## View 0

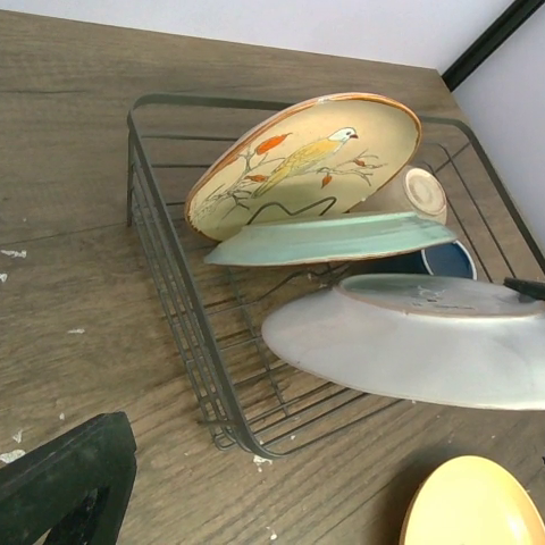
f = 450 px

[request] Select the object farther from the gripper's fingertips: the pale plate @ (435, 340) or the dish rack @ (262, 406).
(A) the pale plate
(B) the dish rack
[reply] B
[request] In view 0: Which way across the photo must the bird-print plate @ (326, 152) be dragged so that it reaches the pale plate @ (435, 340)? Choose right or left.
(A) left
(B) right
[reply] B
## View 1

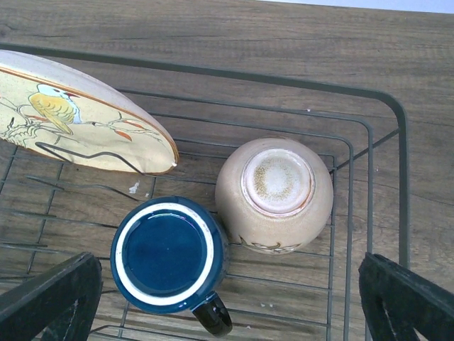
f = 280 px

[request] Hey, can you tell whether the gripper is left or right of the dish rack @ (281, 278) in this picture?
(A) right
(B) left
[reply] B
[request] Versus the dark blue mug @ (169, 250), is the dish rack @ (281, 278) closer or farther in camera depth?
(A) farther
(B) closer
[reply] A
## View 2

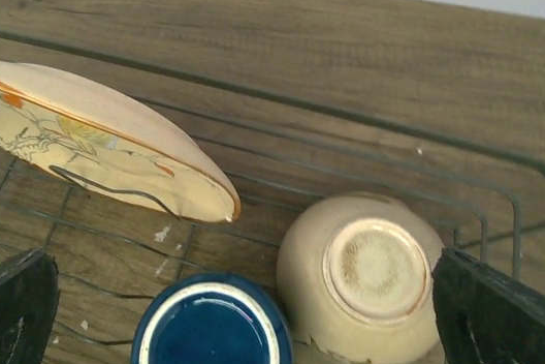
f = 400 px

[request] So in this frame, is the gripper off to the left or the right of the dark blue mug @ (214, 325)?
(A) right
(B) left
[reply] A
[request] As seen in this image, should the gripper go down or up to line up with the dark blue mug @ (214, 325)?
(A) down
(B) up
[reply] A
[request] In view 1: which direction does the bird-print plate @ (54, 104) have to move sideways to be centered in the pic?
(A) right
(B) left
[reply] A
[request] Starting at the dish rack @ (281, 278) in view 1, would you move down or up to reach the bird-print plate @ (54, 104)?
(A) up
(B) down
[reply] A
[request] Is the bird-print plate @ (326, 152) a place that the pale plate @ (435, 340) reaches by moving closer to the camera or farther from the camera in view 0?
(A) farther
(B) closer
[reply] A
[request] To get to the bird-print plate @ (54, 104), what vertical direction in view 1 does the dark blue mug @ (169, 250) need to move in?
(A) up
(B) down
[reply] A
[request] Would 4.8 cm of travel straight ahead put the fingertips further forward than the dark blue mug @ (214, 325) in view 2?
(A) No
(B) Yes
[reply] A
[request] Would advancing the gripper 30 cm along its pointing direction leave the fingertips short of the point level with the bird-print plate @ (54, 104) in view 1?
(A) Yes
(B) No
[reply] B
